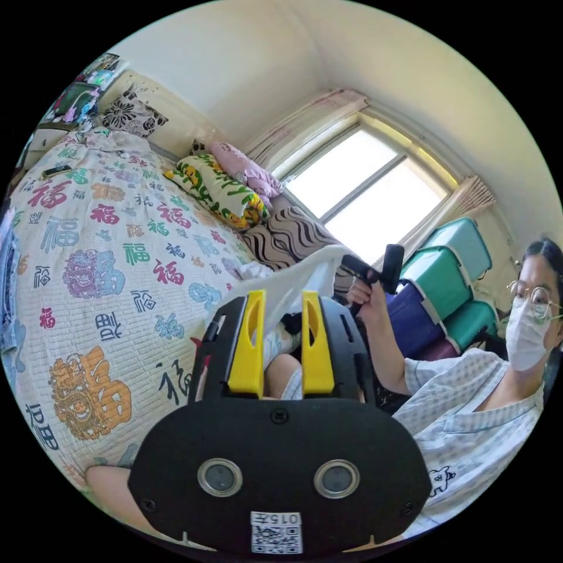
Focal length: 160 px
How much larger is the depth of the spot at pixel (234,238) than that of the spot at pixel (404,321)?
Approx. 0.56 metres
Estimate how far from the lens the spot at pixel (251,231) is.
Approx. 1.83 metres
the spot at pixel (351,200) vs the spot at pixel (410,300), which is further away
The spot at pixel (351,200)
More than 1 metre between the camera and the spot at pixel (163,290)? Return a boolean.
False
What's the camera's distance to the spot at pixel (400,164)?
Approx. 1.68 metres
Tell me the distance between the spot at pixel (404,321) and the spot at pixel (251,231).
Approx. 1.79 metres
